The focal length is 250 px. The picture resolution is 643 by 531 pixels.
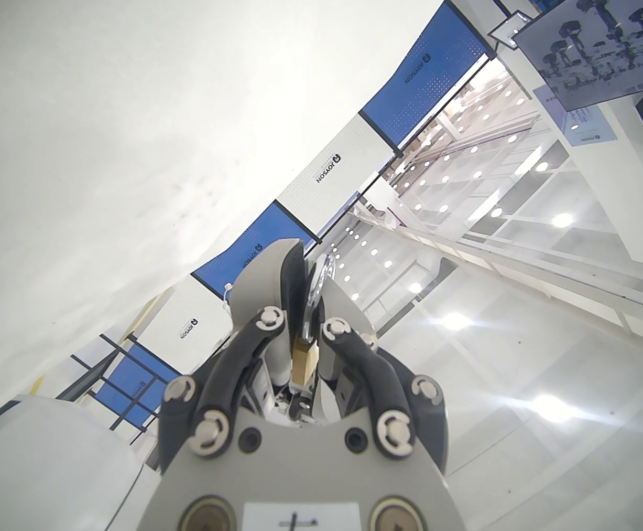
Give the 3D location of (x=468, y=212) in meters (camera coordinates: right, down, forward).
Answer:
(5.054, -1.807, 8.734)

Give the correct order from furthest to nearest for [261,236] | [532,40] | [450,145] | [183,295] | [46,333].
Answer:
1. [450,145]
2. [183,295]
3. [261,236]
4. [532,40]
5. [46,333]

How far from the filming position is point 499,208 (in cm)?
811.0

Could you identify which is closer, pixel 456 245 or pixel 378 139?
pixel 378 139

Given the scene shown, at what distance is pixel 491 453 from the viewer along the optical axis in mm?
5172

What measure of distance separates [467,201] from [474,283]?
3000 mm

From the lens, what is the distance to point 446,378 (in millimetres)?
6924

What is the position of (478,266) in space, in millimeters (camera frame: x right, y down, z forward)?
(4926, 26, 8000)

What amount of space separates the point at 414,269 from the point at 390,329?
96.12 inches

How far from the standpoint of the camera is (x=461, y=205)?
906.6 cm

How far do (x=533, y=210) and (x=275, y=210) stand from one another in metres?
7.65

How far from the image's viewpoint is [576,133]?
2.63 meters

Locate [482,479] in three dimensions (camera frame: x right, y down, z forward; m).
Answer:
(3.401, 4.491, 5.007)

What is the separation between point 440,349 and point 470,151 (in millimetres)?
7296

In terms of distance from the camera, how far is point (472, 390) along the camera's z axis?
6232 millimetres

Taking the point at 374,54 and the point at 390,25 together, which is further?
the point at 374,54

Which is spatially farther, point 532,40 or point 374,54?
point 532,40

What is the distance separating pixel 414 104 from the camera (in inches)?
109.13

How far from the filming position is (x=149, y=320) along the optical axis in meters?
4.04

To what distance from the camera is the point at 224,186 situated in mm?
200

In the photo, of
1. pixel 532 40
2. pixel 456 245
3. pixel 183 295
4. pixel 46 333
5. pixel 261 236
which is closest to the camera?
pixel 46 333

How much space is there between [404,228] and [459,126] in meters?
4.34

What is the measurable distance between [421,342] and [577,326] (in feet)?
13.06
